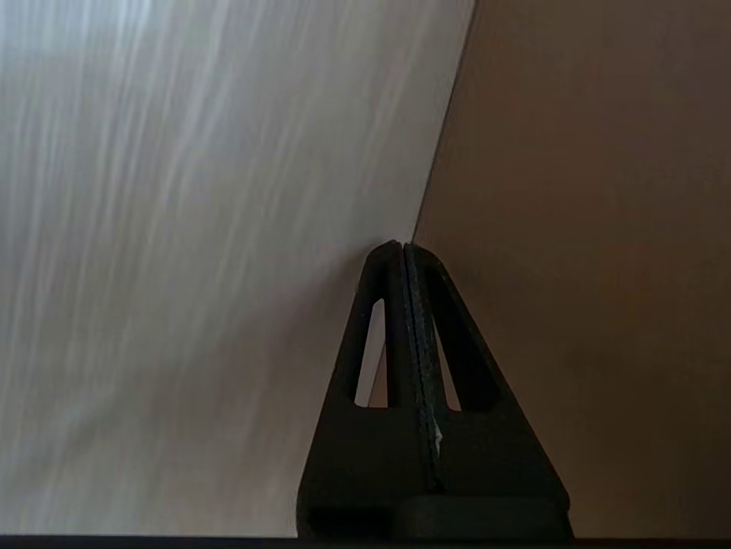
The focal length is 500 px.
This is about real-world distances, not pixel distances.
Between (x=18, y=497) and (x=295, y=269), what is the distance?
0.300 ft

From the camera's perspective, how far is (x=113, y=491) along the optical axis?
0.453 feet

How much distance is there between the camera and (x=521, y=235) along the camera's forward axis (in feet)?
0.422

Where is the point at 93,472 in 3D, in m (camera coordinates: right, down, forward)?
(-0.075, 0.055, 0.134)

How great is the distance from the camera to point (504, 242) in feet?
0.434

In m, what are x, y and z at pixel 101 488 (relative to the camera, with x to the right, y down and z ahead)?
(-0.074, 0.060, 0.137)

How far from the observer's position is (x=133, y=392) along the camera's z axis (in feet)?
0.440

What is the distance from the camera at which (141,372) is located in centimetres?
13.4

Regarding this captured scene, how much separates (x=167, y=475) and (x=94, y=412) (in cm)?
3.0

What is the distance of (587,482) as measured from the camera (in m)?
0.114

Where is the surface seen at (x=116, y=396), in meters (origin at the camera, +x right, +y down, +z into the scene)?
(-0.068, 0.033, 0.133)

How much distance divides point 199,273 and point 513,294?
0.083 metres

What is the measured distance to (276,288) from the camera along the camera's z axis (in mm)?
142

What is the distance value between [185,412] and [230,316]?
3.1 centimetres

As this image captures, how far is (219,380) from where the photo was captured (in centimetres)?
14.3

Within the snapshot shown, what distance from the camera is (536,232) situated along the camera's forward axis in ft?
0.409

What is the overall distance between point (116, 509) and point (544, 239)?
14.0 cm

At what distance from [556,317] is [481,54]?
7.8 cm
